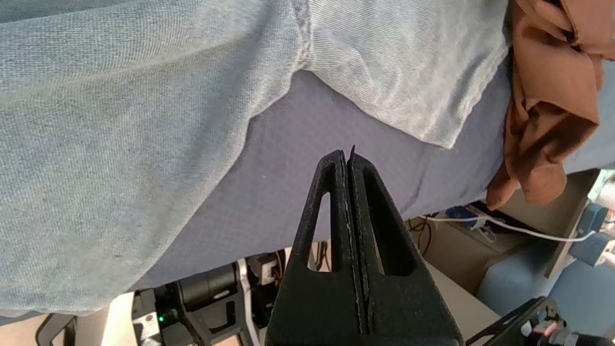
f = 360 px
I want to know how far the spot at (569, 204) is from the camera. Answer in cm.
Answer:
116.9 cm
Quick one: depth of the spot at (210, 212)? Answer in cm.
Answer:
24.6 cm
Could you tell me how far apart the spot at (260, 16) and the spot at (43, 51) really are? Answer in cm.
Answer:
9.5 cm
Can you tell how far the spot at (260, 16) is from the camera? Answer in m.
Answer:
0.183 m
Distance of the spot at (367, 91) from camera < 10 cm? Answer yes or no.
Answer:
No
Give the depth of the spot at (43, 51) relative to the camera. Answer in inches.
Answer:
5.2 in
